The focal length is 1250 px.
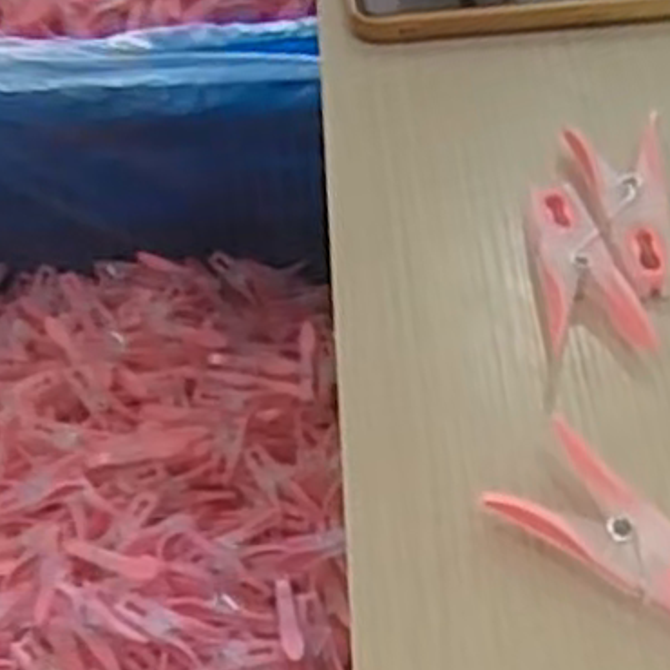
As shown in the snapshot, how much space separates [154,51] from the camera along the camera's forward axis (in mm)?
1030

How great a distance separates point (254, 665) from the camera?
83.2 cm

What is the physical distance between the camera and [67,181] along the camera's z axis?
1.082 metres

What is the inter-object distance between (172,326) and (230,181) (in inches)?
5.20

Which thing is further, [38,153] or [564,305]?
[38,153]

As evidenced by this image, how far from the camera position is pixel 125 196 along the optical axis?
1089 millimetres

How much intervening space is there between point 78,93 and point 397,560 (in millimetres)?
734

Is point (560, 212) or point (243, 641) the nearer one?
point (560, 212)

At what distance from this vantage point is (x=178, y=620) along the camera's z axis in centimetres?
84.1

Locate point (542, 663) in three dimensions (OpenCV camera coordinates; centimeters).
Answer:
(5.6, 8.9, 33.5)

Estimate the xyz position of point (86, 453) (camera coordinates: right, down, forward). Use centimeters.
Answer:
(-18.8, 9.0, 94.7)

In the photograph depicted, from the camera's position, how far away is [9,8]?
1146mm

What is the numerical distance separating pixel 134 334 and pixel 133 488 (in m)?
0.168

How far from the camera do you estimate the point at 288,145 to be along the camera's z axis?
3.377ft

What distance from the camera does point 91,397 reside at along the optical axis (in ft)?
3.313

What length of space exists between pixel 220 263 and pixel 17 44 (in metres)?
0.254

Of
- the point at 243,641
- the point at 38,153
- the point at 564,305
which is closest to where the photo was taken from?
the point at 564,305

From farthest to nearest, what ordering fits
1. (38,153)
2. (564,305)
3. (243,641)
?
(38,153) > (243,641) > (564,305)

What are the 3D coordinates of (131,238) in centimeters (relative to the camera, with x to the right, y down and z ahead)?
(-18.2, -8.6, 112.7)

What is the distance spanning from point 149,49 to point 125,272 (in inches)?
7.75

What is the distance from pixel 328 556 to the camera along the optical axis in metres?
0.891

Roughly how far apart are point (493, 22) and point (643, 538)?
241 millimetres
